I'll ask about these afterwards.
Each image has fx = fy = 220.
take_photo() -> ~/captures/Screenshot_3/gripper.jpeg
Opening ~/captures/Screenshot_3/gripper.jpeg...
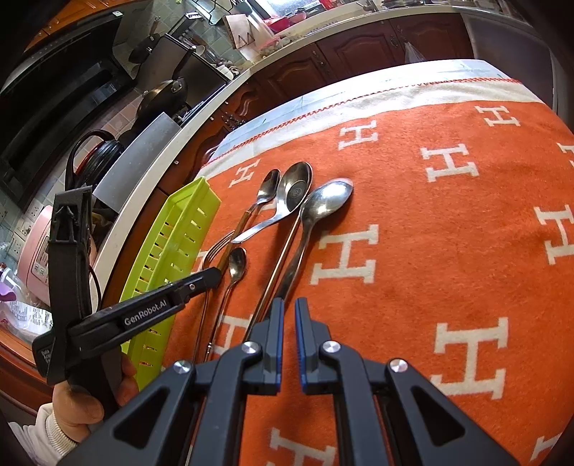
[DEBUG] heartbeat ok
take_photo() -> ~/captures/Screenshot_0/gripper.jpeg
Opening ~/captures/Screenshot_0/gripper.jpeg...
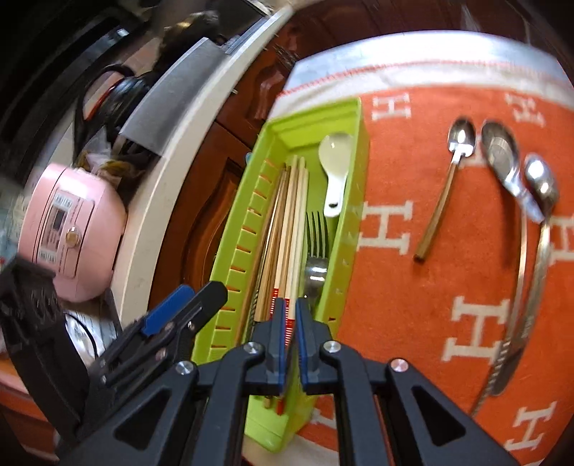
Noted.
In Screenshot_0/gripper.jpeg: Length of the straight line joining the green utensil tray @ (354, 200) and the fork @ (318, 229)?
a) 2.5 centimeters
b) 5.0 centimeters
b) 5.0 centimeters
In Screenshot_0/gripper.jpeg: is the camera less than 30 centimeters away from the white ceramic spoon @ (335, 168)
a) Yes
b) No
a) Yes
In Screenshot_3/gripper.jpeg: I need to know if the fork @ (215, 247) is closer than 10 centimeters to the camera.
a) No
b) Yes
a) No
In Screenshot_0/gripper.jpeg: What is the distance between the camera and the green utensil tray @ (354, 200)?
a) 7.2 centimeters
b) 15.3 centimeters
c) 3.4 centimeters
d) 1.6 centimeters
b) 15.3 centimeters
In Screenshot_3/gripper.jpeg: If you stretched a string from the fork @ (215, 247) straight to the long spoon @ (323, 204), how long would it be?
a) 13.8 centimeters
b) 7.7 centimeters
a) 13.8 centimeters
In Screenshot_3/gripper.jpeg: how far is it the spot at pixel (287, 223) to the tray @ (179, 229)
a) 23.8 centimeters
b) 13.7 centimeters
b) 13.7 centimeters
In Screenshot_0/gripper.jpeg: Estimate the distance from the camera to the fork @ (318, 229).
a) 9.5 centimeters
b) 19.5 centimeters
b) 19.5 centimeters
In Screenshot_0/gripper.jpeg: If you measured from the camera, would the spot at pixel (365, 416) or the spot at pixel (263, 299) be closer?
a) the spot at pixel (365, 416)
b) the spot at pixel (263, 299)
a) the spot at pixel (365, 416)
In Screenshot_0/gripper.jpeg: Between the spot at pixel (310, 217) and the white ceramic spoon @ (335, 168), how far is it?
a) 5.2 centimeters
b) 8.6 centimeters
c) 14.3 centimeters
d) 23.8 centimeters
a) 5.2 centimeters
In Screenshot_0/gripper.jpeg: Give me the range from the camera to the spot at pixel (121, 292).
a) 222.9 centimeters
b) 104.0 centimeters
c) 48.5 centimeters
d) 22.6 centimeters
d) 22.6 centimeters
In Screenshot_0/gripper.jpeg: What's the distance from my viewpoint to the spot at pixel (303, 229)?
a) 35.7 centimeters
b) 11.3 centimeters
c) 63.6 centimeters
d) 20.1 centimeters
d) 20.1 centimeters
